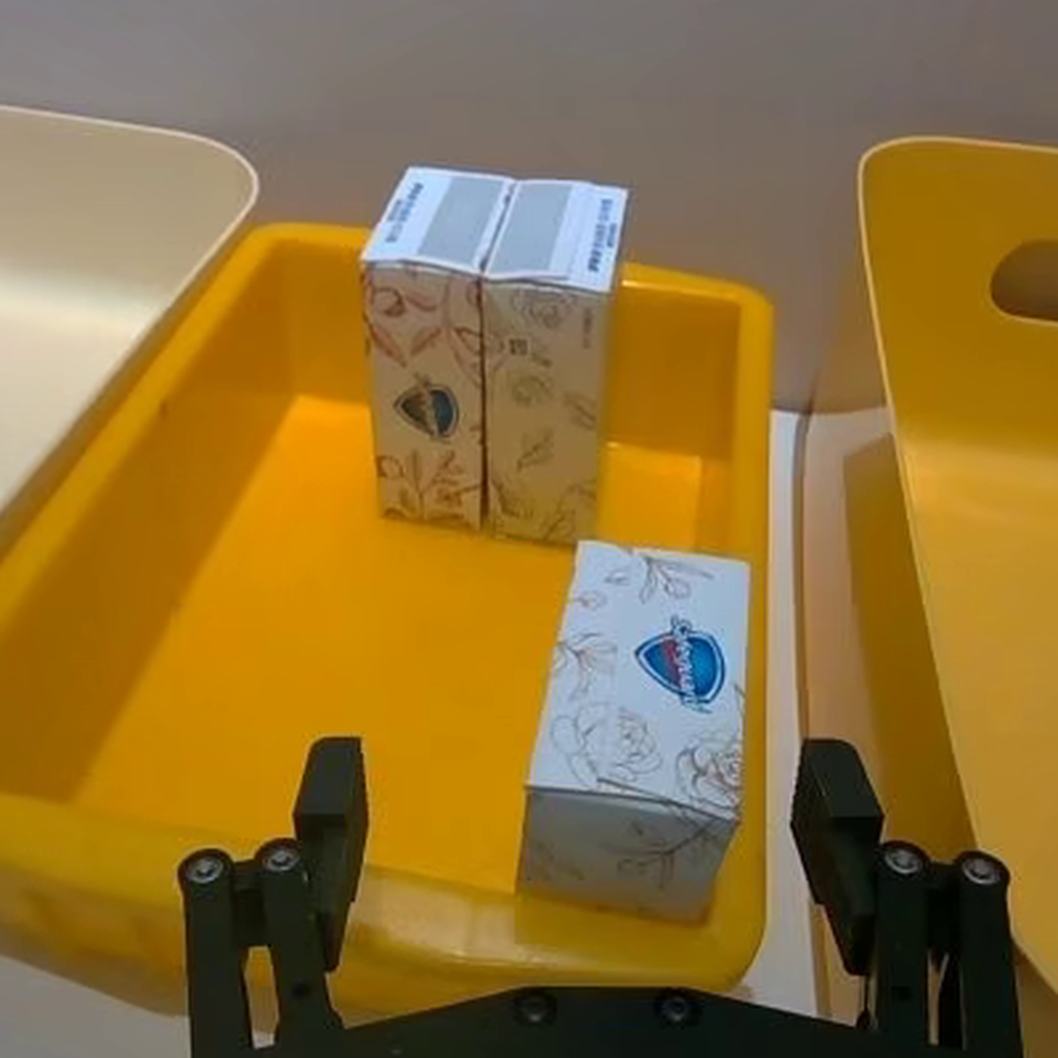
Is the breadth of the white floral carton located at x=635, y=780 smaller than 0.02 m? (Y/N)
N.
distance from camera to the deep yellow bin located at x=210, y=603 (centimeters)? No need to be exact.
About 33 cm.
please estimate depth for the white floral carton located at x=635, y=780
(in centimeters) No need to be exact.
About 17 cm.
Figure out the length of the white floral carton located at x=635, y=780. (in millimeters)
About 68 mm.
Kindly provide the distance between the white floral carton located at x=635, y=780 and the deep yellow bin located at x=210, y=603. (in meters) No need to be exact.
About 0.20 m.
